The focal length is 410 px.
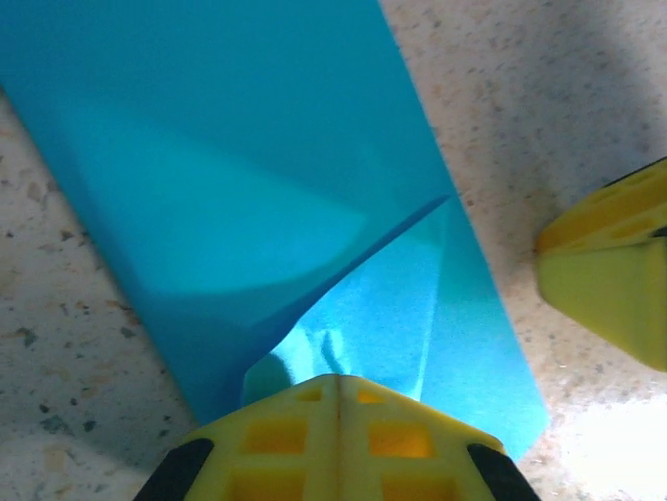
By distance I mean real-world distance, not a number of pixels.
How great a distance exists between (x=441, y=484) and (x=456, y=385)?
0.243ft

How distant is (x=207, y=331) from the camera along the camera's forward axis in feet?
0.301

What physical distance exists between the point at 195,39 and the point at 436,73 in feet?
0.247

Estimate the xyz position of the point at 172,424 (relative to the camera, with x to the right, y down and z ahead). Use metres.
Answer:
(-0.035, 0.038, 0.088)

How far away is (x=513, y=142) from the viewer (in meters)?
0.147

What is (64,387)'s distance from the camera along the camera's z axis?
0.079 m

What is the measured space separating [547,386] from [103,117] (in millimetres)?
163

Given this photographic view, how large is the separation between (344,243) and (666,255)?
76 mm

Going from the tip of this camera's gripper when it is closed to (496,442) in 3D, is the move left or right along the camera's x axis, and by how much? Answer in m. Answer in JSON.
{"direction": "right", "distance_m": 0.025}

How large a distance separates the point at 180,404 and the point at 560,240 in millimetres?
133

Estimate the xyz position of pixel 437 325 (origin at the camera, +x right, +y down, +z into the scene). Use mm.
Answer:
(32, 23, 124)

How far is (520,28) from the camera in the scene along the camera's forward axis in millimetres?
152

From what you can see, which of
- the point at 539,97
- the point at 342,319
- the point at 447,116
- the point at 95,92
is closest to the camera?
the point at 95,92

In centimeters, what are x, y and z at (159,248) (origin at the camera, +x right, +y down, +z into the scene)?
(-3.8, 0.0, 8.8)

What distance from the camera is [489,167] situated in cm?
14.0

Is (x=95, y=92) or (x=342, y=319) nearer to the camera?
(x=95, y=92)

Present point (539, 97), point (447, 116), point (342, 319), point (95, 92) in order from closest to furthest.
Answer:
point (95, 92), point (342, 319), point (447, 116), point (539, 97)

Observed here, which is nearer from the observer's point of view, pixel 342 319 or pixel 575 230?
pixel 342 319

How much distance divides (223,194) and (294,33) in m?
0.048

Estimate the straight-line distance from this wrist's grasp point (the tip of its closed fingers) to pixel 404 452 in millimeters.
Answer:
23

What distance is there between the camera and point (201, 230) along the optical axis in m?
0.093

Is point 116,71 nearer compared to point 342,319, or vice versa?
point 116,71

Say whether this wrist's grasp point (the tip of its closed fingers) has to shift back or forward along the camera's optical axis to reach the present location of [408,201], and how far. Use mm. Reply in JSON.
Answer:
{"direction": "forward", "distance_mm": 28}

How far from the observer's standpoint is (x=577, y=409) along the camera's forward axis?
15.7 centimetres

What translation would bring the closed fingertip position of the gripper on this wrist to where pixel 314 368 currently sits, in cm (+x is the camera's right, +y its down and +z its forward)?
(-0.6, -0.4, 1.0)

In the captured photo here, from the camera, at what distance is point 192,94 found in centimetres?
9.3

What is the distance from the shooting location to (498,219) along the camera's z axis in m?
0.141
